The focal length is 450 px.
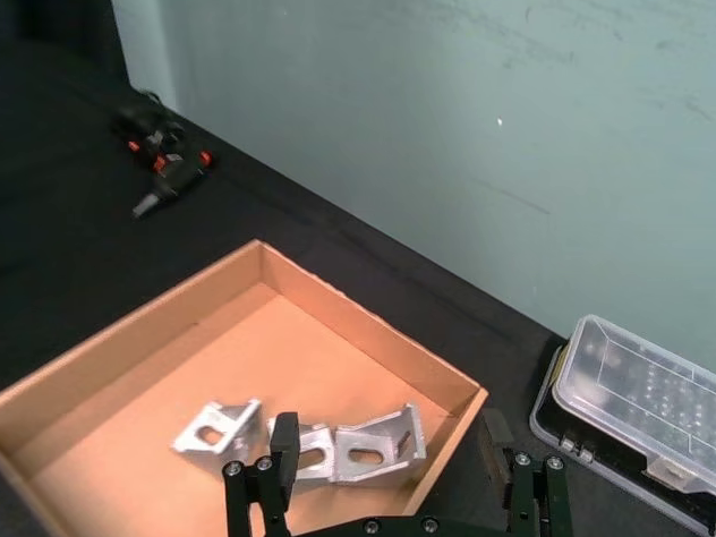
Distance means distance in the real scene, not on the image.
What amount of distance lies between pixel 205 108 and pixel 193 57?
104 millimetres

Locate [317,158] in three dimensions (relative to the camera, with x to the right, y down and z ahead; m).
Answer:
(-0.075, -0.206, 0.831)

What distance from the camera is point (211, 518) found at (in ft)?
0.778

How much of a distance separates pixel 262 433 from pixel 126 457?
77 mm

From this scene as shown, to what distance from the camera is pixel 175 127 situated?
1.430ft

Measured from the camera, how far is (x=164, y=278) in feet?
1.166

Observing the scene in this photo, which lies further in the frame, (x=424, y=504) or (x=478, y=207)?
(x=478, y=207)

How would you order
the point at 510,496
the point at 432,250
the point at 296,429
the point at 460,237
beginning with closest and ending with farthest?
the point at 510,496
the point at 296,429
the point at 460,237
the point at 432,250

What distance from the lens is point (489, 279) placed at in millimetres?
731

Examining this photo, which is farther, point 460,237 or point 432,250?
point 432,250

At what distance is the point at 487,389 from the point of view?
0.330m

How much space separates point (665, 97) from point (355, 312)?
16.46 inches

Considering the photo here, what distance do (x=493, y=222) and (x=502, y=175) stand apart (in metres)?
0.078

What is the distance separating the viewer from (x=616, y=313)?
0.621 m

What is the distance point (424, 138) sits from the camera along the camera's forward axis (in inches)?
26.47

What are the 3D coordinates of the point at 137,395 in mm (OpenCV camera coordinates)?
(-139, 80, 279)

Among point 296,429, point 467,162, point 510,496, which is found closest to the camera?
point 510,496

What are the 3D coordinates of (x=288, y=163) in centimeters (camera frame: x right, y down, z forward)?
(-13.9, -20.9, 89.1)

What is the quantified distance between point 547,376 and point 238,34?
0.777 m

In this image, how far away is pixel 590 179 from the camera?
55.4 cm

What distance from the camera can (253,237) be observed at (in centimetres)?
40.8

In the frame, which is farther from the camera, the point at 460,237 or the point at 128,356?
the point at 460,237

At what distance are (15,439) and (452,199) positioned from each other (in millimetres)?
598
